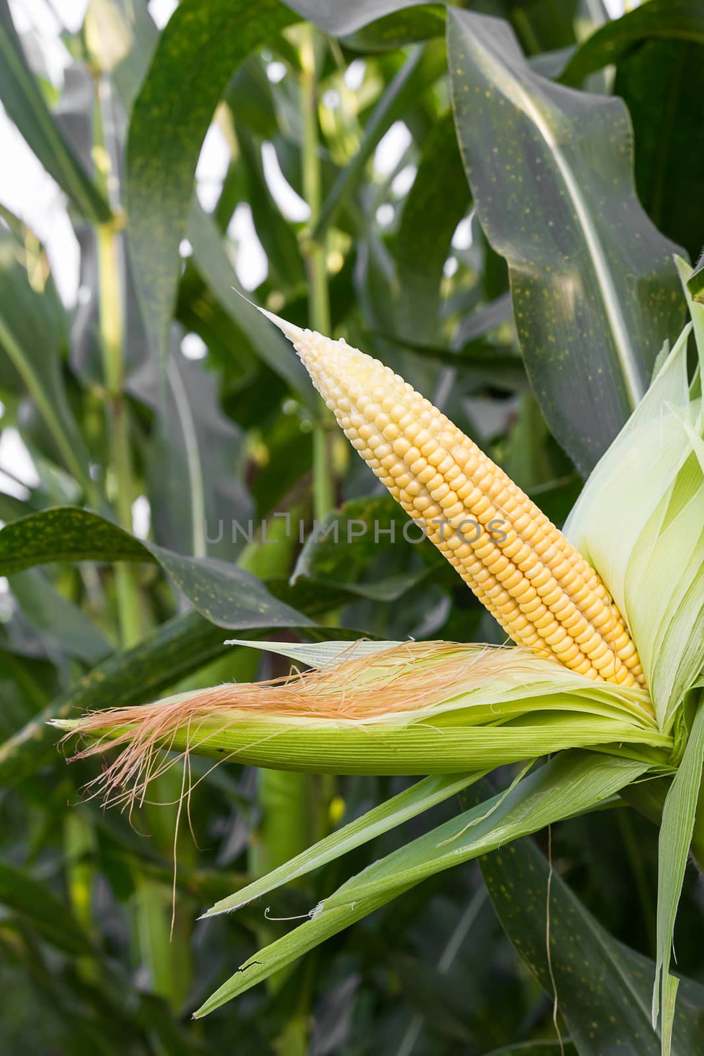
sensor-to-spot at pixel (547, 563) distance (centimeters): 41.3
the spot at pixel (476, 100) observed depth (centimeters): 52.8
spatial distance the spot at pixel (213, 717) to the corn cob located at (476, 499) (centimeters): 11.5
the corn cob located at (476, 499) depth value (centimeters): 40.2
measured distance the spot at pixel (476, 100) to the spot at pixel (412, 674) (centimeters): 27.2
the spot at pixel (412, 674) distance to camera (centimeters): 41.3
